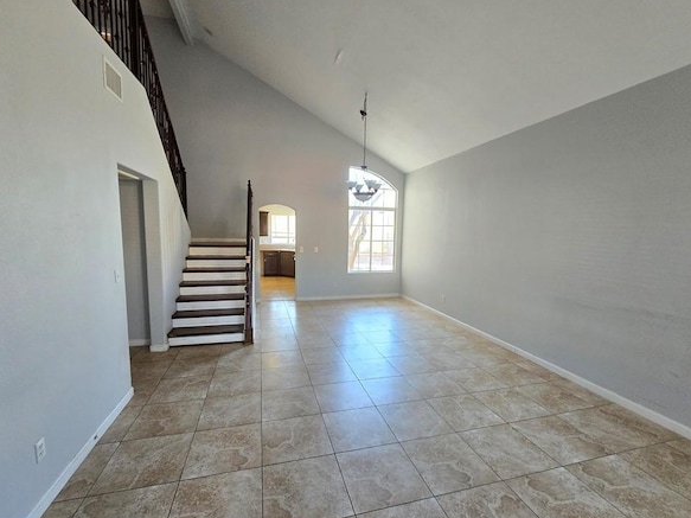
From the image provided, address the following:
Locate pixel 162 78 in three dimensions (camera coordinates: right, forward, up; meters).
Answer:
(-3.57, 6.07, 3.52)

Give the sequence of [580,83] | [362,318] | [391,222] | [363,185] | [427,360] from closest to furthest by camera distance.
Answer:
[580,83] → [427,360] → [363,185] → [362,318] → [391,222]

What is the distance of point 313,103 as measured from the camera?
6125mm

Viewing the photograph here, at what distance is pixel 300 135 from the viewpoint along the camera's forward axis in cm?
666

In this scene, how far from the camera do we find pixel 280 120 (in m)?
6.57

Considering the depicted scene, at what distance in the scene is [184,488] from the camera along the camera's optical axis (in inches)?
73.1

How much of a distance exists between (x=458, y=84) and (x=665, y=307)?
9.58 ft

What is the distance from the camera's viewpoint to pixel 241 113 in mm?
6407

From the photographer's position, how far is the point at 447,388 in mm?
3142

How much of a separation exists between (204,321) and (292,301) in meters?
2.60

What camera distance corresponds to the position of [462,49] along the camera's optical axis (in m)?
3.10

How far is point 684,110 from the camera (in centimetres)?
242

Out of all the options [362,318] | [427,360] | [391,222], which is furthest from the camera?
[391,222]

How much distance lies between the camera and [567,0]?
2290mm

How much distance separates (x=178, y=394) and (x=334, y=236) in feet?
15.2

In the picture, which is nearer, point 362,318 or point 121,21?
point 121,21

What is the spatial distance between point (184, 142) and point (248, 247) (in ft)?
9.95

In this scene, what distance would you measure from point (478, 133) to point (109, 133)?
4.27 metres

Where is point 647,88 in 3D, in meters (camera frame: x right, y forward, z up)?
(2.49, 2.62, 1.41)

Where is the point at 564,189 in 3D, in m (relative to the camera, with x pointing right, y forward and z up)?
(2.35, 3.39, 0.75)

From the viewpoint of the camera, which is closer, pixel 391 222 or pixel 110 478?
pixel 110 478

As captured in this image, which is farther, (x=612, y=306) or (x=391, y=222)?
(x=391, y=222)

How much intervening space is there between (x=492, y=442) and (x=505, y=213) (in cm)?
292
